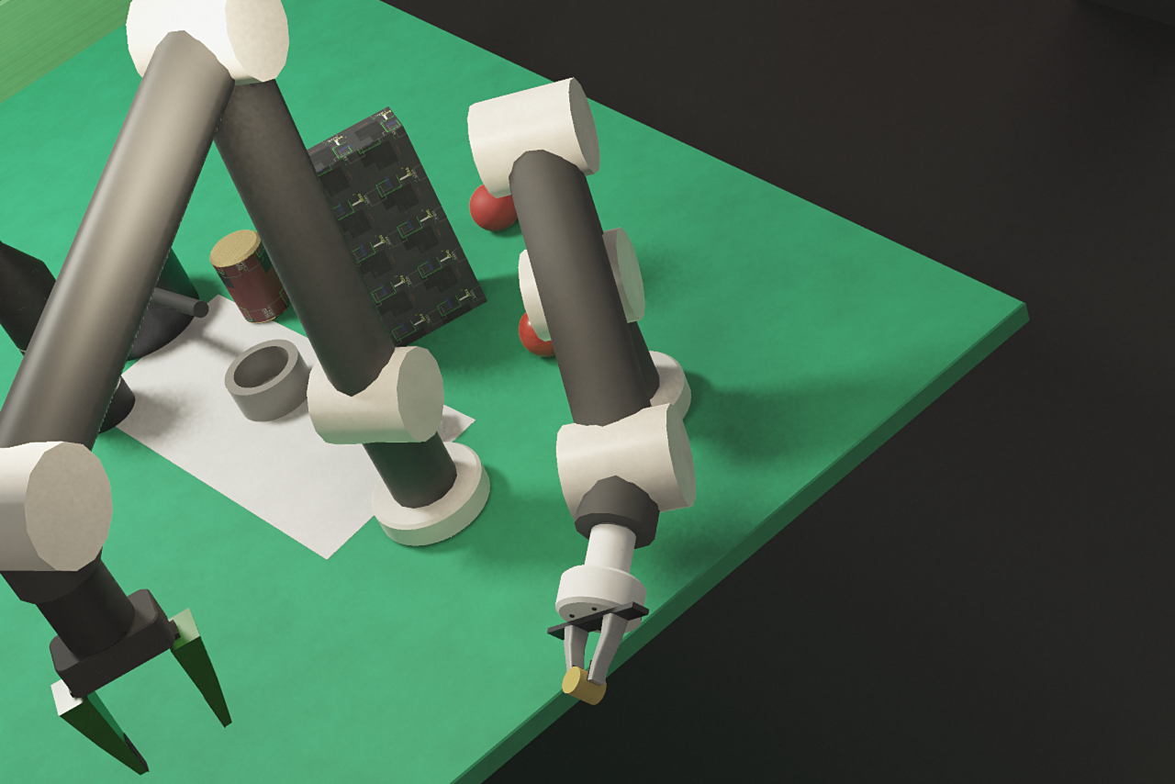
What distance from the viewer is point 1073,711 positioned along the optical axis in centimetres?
235.6

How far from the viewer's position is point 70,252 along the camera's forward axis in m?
1.488

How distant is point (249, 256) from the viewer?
2.311 meters

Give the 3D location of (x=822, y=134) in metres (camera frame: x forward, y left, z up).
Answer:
(3.502, -0.468, 0.514)

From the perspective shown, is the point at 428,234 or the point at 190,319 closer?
the point at 428,234

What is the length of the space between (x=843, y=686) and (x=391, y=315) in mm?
857

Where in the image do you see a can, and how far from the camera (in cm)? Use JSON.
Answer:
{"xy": [250, 276], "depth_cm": 232.4}

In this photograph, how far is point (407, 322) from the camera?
2.216 meters

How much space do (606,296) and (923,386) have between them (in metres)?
0.387

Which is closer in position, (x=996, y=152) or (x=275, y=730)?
(x=275, y=730)

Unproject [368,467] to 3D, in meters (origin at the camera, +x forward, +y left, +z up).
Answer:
(2.084, 0.260, -0.090)

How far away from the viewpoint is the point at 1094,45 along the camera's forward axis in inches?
134.66

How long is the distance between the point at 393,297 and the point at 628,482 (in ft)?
2.131

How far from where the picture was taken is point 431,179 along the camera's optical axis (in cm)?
250.5

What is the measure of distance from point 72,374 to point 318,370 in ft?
1.554

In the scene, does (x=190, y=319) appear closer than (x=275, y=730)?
No

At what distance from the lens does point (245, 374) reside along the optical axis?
225.3cm

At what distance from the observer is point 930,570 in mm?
2610
